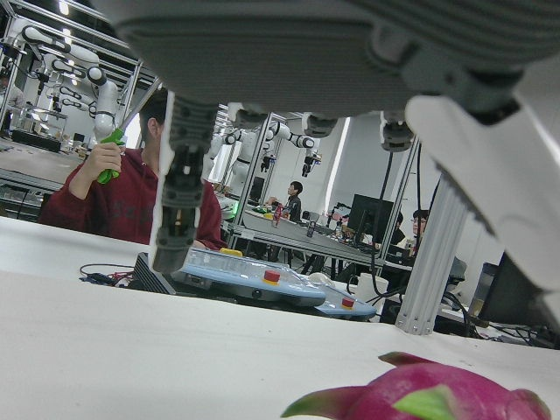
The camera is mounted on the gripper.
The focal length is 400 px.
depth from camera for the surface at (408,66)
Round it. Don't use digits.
eight centimetres
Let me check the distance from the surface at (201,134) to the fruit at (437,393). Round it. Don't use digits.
eighteen centimetres
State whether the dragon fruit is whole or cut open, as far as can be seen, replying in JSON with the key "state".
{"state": "whole"}
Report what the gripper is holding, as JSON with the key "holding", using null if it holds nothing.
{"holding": null}
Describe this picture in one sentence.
A low view across a white table shows a pink dragon fruit in front, parts of a gripper overhead, and a person in a dark red hoodie holding a green-handled tool in a lab full of white robot arms.
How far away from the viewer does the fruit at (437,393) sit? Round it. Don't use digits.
twenty-one centimetres
